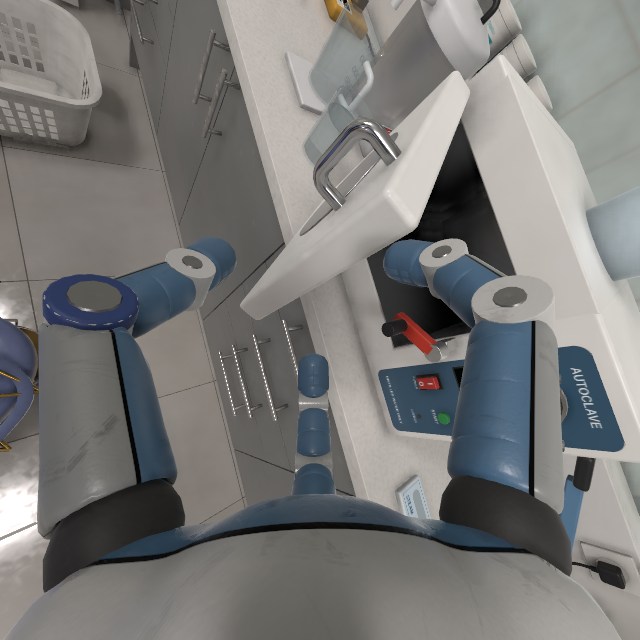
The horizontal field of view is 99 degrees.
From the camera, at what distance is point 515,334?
0.203 feet

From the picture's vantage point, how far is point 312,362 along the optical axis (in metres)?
0.155

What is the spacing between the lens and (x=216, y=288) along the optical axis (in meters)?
0.882

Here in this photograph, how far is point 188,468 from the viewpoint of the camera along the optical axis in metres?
1.054

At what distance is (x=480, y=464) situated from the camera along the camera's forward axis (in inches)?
1.91

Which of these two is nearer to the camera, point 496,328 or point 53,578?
point 53,578

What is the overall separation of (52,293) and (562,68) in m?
0.999

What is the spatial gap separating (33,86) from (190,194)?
813 mm

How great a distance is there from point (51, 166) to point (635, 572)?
6.733ft

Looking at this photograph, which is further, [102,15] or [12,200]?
[102,15]

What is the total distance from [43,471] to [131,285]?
45 mm

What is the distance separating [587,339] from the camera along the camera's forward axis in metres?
0.249

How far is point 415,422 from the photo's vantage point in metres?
0.408

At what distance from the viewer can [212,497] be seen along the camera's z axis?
1.078 m

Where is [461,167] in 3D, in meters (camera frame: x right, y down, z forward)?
(0.209, -0.225, 0.402)

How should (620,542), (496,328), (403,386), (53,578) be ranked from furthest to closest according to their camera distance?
(620,542), (403,386), (496,328), (53,578)

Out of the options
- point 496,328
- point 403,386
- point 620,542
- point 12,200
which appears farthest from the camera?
point 12,200

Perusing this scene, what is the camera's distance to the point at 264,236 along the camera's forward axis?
59.7cm

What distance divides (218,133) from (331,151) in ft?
2.108

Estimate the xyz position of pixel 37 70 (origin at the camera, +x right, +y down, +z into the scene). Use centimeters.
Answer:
(-107.9, -95.3, 104.2)

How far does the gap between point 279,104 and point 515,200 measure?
0.451 metres

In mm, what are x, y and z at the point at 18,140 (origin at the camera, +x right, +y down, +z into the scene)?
(-1087, -647, 983)

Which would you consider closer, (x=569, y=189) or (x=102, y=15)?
(x=569, y=189)
